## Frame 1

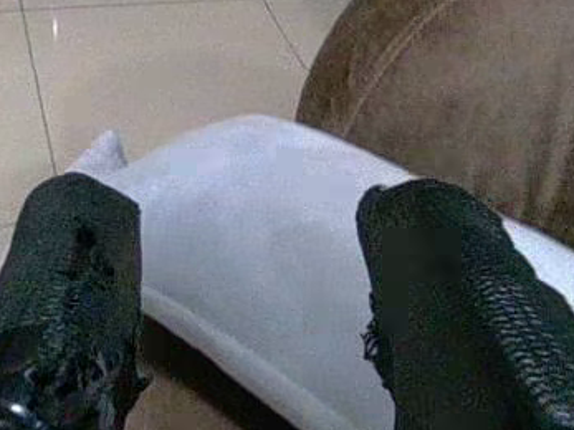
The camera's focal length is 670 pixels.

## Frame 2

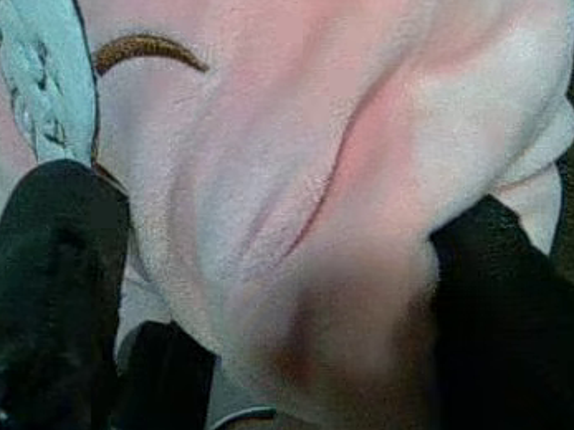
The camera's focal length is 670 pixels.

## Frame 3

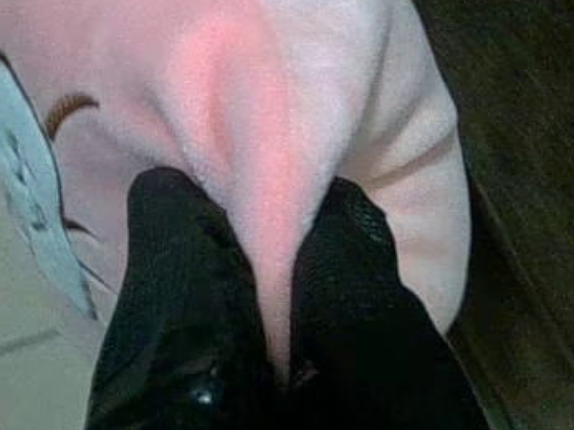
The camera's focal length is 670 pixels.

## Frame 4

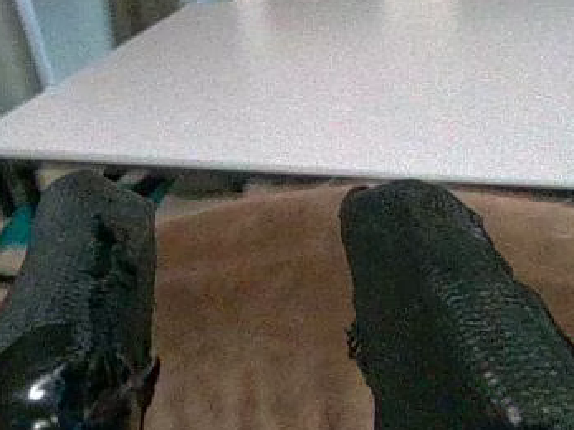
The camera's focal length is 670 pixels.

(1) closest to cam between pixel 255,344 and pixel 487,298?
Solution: pixel 487,298
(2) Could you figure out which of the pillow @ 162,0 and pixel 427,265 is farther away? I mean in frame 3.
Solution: pixel 427,265
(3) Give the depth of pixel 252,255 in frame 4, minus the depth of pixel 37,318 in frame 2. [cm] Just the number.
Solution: 47.5
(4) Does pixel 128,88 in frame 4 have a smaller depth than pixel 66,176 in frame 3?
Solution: No.
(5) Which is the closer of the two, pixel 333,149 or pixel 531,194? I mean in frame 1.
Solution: pixel 333,149
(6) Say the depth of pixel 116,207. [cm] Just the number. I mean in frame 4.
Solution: 8.0
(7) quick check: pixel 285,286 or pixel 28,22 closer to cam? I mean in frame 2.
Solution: pixel 285,286
